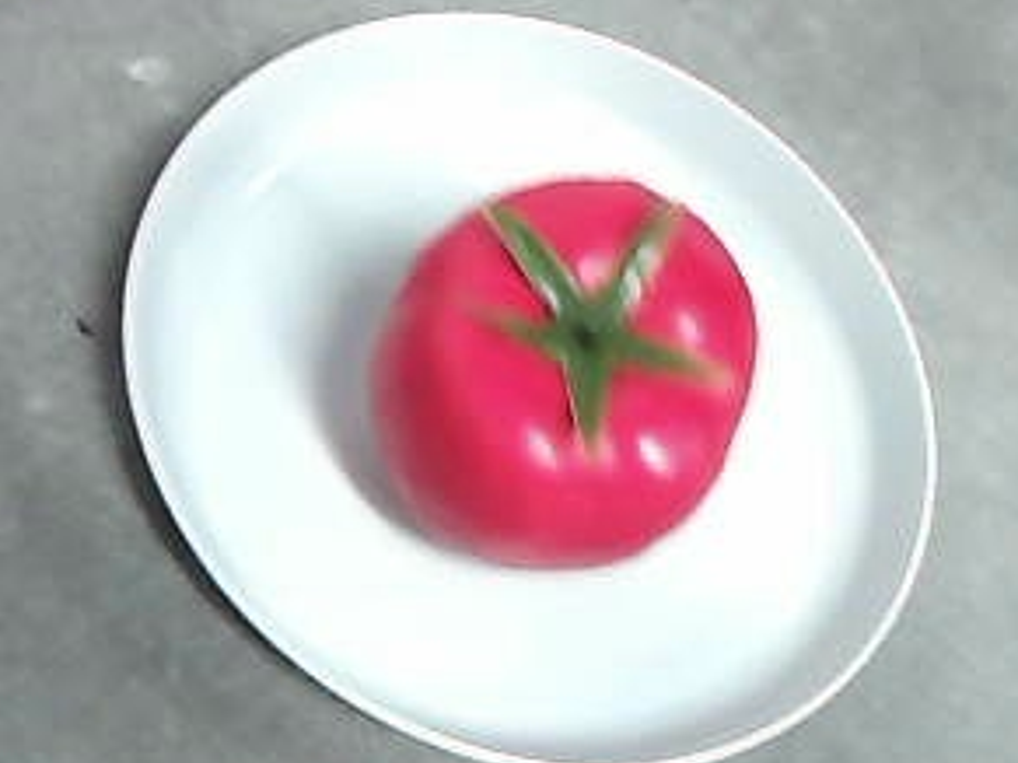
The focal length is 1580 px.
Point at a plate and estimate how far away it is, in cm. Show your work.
Pixel: (278, 274)
Edges: (225, 92), (831, 699)
Apparent size = sqrt((831 - 225)**2 + (699 - 92)**2) = 858 px
Physical size ~ 19.0 cm
Distance = focal length * physical size / apparent size = 1580 * 19.0 / 858 = 35.0 cm
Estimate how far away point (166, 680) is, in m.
0.316
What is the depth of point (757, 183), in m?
0.400
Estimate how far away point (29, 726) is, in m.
0.304
